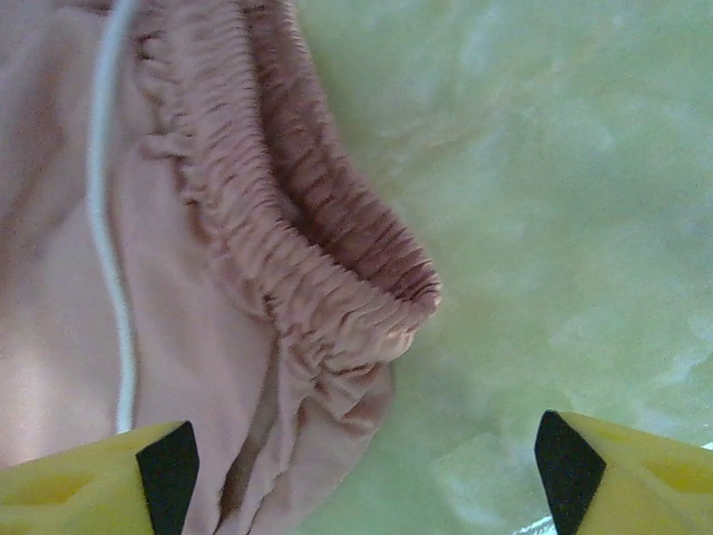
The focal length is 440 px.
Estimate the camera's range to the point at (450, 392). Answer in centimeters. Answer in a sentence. In camera coordinates, the point at (450, 392) has a depth of 13.7 centimeters.
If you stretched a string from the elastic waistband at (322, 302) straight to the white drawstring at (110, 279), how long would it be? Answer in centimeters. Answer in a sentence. Measured in 3D, the distance from the elastic waistband at (322, 302) to the white drawstring at (110, 279) is 10.2 centimeters.
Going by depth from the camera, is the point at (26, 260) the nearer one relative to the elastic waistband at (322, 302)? nope
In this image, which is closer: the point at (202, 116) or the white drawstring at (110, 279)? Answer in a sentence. Of the point at (202, 116) and the white drawstring at (110, 279), the camera is closer to the point at (202, 116).
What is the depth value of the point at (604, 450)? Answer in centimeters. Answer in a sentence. Measured from the camera, the point at (604, 450) is 7.2 centimeters away.
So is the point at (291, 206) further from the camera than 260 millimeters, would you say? nope
